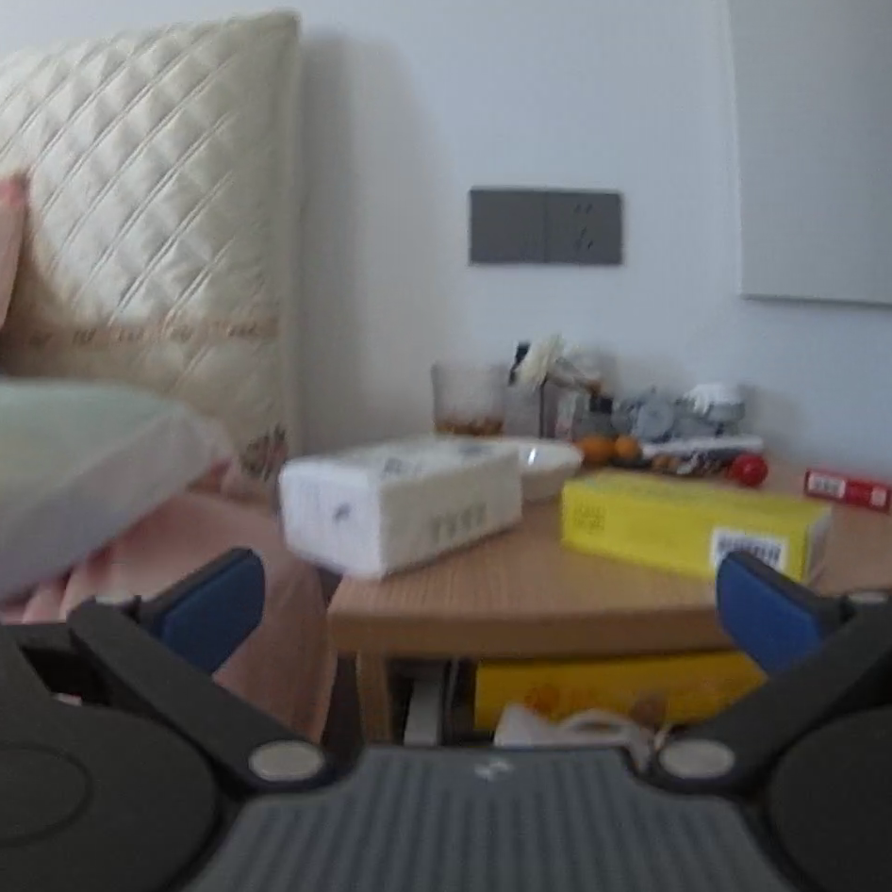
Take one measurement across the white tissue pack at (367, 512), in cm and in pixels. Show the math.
Real size ≈ 15.7 cm
Endpoints: (284, 528), (520, 485)
Size in pixels = √((520 - 284)² + (528 - 485)²) = 240 px
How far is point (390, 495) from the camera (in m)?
0.37
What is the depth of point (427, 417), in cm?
77.7
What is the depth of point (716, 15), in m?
0.74
